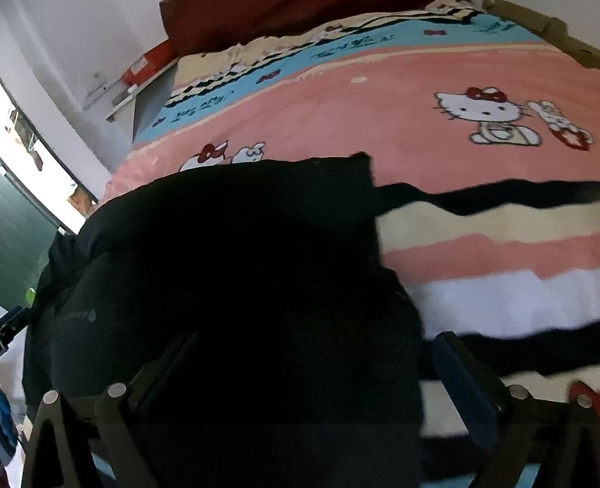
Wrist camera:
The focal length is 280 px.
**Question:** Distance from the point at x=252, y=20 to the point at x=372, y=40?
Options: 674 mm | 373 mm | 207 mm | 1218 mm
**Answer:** 674 mm

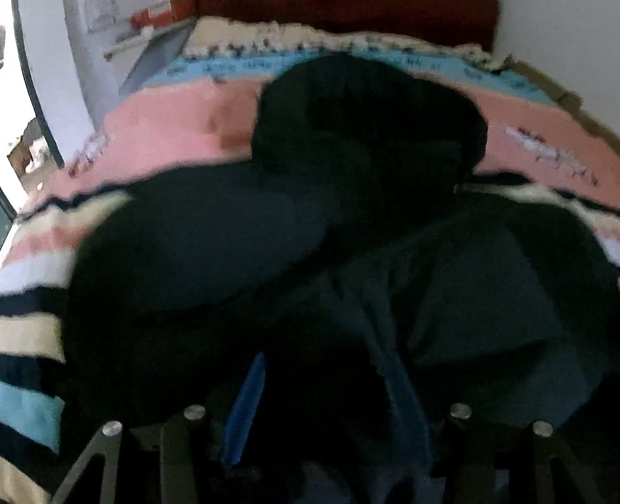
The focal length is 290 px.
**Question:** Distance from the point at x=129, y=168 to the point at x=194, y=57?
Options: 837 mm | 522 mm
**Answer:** 837 mm

